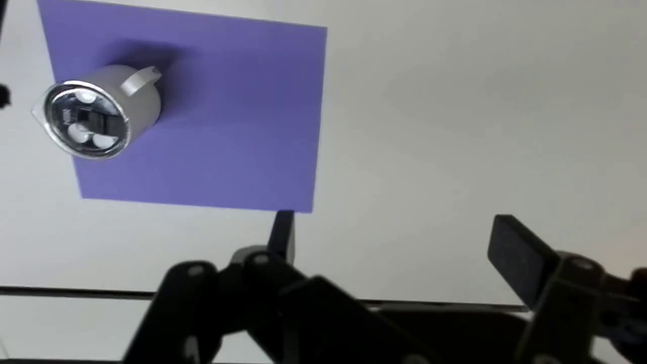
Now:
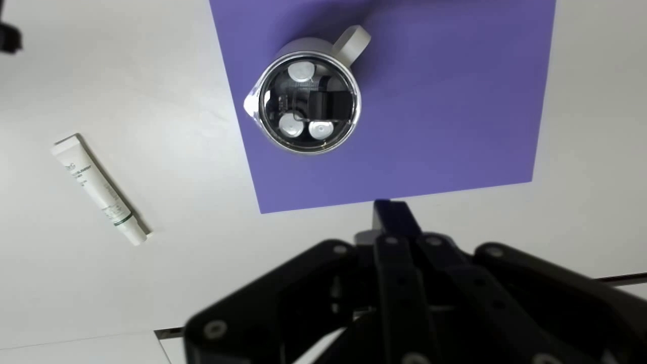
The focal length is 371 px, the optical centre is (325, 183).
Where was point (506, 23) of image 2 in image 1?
[285, 87]
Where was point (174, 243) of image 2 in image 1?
out of view
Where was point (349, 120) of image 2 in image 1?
[123, 138]
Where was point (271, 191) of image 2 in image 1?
[92, 182]
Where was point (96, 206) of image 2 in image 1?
out of view
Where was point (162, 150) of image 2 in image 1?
out of view
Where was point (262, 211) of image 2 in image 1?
[84, 196]
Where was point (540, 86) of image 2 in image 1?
[314, 139]
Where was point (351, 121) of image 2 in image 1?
[124, 139]
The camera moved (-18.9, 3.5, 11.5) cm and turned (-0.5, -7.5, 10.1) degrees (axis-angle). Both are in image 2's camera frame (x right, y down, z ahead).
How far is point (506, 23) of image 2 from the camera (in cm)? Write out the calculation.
In image 1: (285, 87)
Lens distortion: small
Corrected for the turn = (285, 87) rotated by (0.5, 7.5, -10.1) degrees = (317, 89)
Parallax in x = 317 - 506 = -189 px
Pixels from centre = 317 - 325 = -8 px
Depth = (focal length × move right - pixels from centre × move ahead) / parallax = (371 × (-18.9) - (-8) × 11.5) / (-189) = (-7011.9 - (-92)) / (-189) = -6919.9 / (-189) = 36.6 cm
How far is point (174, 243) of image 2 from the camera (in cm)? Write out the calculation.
In image 1: out of view, so can't triangulate
Depth by eye ≈ 47.6 cm
